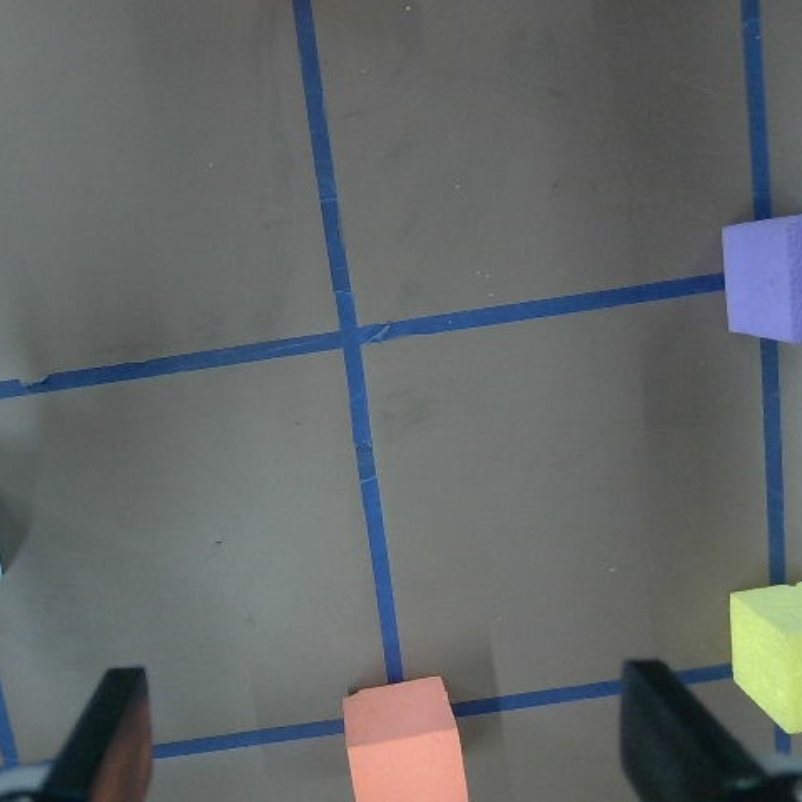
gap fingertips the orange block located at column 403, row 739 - 288 mm.
